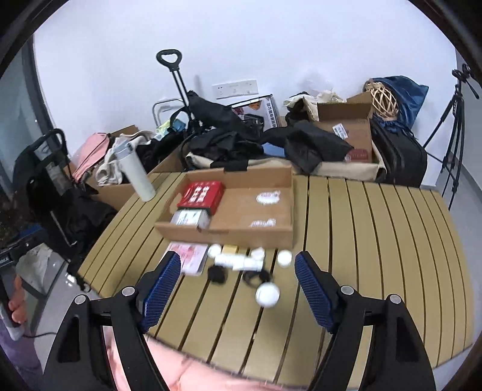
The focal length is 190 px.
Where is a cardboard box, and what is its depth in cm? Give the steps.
Position in the image: (245, 222)
Opposite edges: (164, 206), (293, 207)
Size in pixels = √((293 - 164)² + (207 - 206)²) = 129 px
Actual size ≈ 33.0 cm
Distance = focal length · actual size / size in pixels = 190 · 33.0 / 129 = 48.6 cm
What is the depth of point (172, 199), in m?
0.481
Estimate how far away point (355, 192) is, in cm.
44.2
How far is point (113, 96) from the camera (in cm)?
103.8
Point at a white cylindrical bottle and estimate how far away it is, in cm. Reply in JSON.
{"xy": [131, 166], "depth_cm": 51.2}
